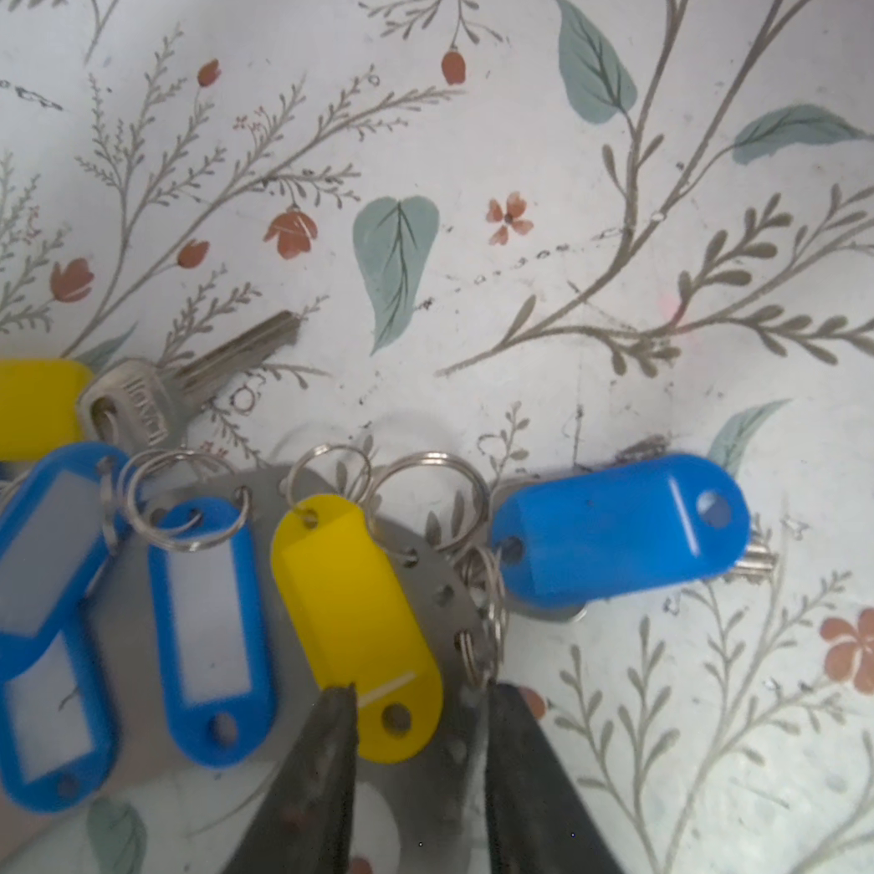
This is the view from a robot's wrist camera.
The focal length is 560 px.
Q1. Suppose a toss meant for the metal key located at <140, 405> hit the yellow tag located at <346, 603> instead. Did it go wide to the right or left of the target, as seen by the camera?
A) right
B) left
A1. A

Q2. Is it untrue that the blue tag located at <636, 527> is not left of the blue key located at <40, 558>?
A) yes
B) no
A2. B

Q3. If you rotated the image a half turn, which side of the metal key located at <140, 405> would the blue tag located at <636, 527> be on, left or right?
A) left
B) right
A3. A

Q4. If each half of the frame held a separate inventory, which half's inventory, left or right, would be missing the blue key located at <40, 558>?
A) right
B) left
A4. A

